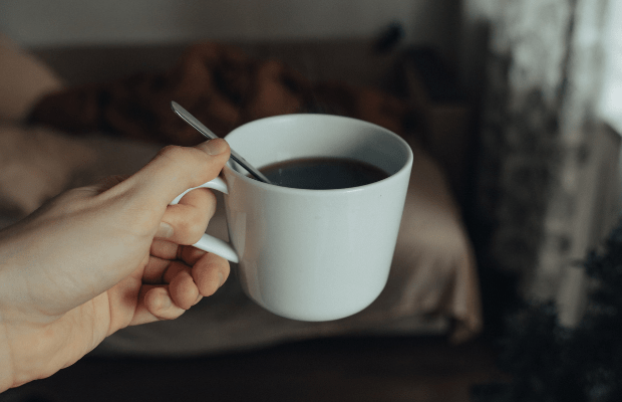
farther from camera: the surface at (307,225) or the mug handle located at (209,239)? The mug handle located at (209,239) lies farther out.
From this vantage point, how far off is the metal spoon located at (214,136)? Close to 27.1 cm.
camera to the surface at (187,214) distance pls Maybe 30.7 cm.
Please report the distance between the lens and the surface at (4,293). Its depth is about 28.3 cm.
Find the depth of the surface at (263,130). Close to 29.7 cm.
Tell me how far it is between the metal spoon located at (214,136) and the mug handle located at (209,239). That's roughly 5.5 cm.
